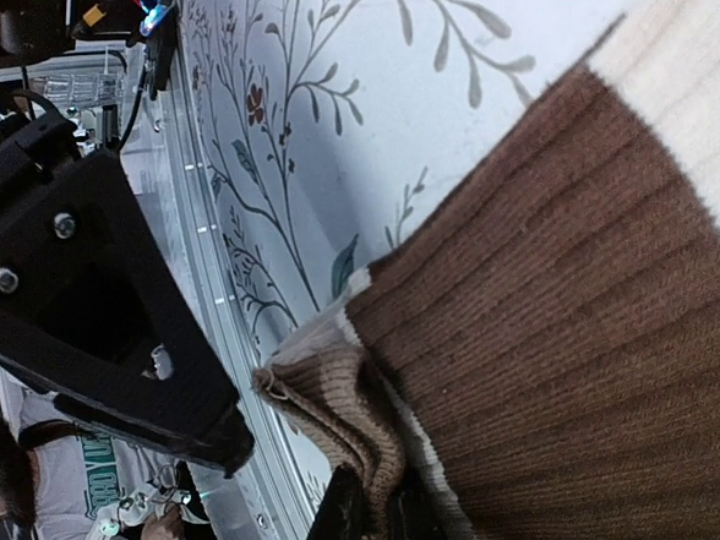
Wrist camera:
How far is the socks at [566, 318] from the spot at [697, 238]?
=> roughly 2.2 centimeters
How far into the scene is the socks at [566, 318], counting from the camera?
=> It's about 5.5 centimeters away.
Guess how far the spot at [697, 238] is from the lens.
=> Estimated at 3.9 centimeters.
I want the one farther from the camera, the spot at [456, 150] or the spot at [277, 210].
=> It's the spot at [277, 210].
